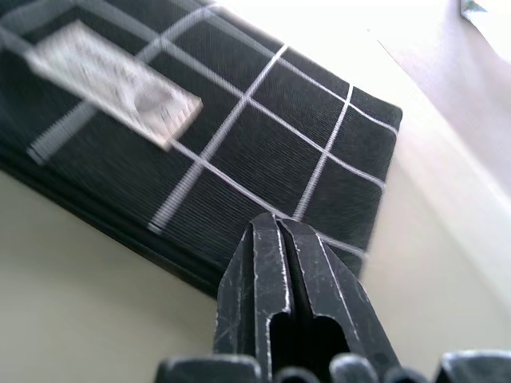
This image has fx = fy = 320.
Measure the white label for me, longest side.
5.5 cm
